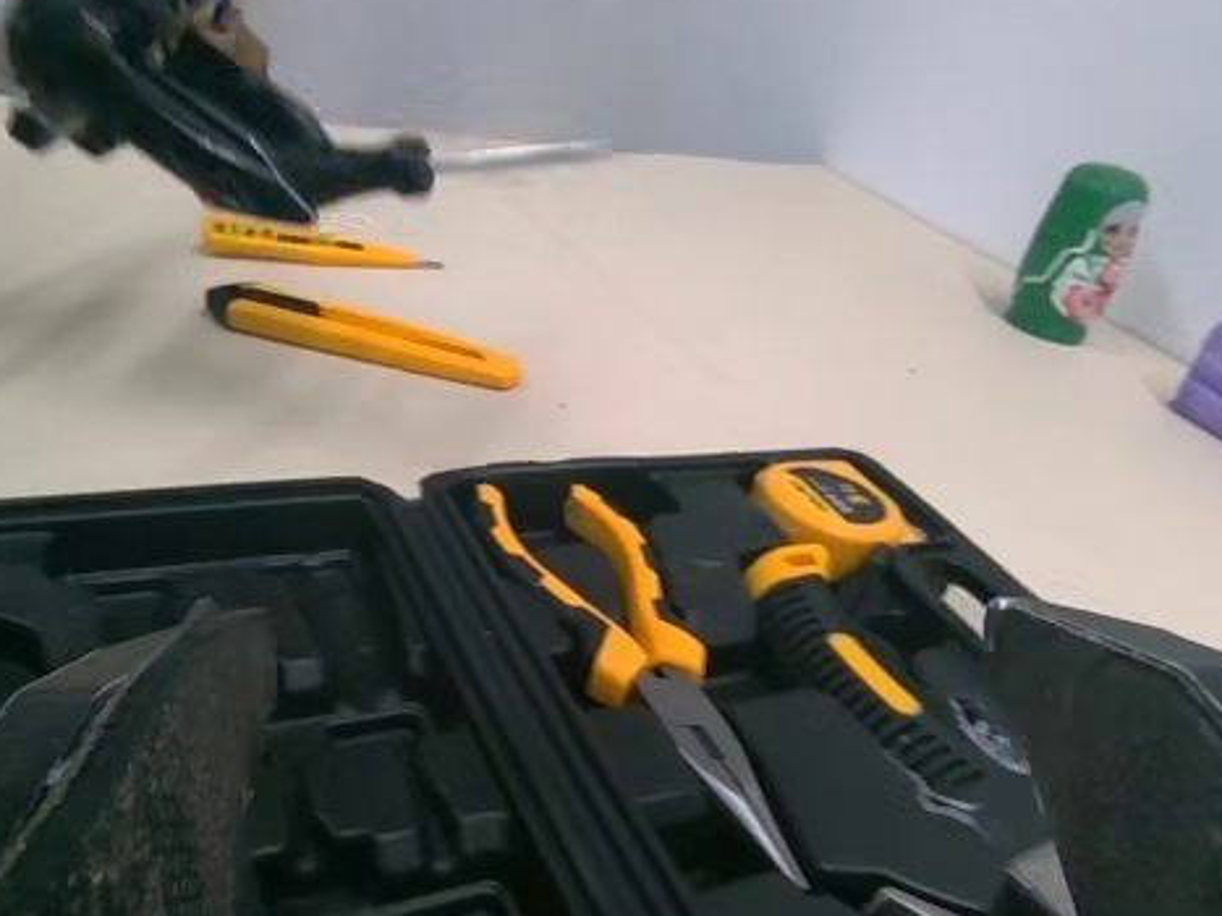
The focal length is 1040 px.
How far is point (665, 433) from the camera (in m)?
0.455
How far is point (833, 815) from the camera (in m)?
0.241
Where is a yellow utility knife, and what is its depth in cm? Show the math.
Position in the image: (359, 336)
Opposite edges: (205, 300), (521, 372)
Apparent size = √((521 − 205)² + (372 − 300)²) = 324 px
Real size ≈ 14.5 cm
Depth = focal length × real size / apparent size = 1040 × 14.5 / 324 = 46.5 cm
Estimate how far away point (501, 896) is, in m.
0.221
